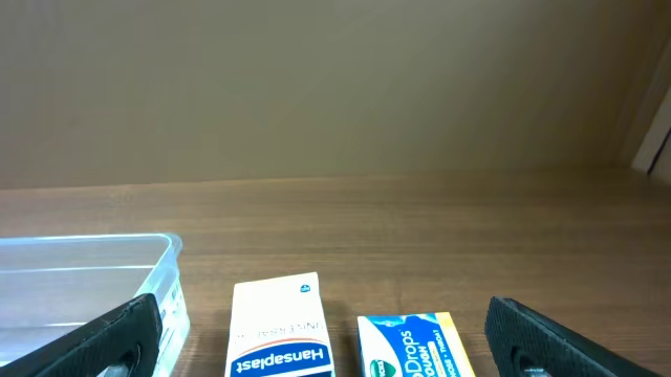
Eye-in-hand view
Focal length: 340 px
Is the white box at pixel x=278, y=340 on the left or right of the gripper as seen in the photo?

left

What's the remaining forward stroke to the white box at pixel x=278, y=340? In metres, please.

about 0.119 m

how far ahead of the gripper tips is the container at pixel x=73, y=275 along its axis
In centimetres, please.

about 17.8 cm

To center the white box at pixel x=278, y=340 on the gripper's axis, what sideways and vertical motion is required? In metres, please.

left: 0.043 m, then down: 0.148 m

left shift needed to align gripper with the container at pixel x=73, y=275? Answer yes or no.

yes

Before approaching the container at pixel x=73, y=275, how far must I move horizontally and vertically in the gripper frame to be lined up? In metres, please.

left: 0.243 m, then down: 0.135 m

